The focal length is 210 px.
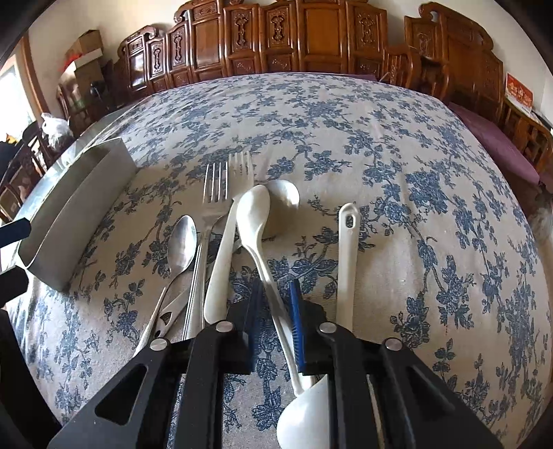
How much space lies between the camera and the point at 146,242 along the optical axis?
0.17 meters

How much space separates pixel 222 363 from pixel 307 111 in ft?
1.08

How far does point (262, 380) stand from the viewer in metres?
0.10

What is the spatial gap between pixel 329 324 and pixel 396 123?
12.70 inches

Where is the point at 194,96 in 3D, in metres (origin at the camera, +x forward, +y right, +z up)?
(0.450, -0.210, 0.332)

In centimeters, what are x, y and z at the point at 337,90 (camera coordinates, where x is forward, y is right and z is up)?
(37.0, 12.6, 28.0)

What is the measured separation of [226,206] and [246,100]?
0.940ft

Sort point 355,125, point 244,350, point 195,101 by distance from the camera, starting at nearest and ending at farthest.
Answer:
point 244,350, point 355,125, point 195,101

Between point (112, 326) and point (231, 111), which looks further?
point (231, 111)

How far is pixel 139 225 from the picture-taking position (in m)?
0.18

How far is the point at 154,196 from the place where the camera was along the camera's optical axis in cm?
20.4

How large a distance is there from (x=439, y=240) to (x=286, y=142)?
0.632 ft

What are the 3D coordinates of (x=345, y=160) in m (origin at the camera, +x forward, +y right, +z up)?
(0.209, 0.071, 0.067)

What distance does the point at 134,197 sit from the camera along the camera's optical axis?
21.0 centimetres

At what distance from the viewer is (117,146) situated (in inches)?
7.92

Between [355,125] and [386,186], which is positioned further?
[355,125]

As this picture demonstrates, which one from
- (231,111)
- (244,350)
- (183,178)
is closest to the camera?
(244,350)

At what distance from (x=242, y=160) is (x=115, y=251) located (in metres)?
0.16

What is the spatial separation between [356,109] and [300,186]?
22.4 cm

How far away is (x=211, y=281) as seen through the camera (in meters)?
0.13

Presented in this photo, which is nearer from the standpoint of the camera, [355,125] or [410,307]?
[410,307]

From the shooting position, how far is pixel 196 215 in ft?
0.59

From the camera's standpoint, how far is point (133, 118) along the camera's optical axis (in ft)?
1.47
